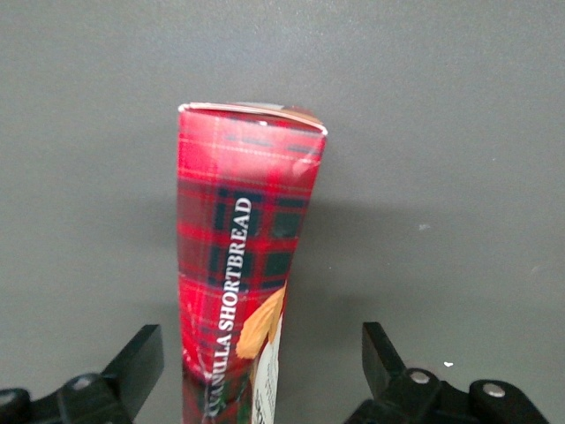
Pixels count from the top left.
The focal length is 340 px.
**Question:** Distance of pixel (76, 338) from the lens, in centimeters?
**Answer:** 23.9 cm.

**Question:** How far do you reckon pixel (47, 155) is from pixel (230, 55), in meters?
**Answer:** 0.122 m.

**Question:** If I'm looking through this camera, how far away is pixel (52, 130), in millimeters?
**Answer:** 195 mm.

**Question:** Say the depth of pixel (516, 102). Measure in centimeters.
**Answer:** 19.3 cm.

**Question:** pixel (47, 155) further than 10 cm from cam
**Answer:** Yes.

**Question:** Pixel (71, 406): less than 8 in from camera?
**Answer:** Yes.

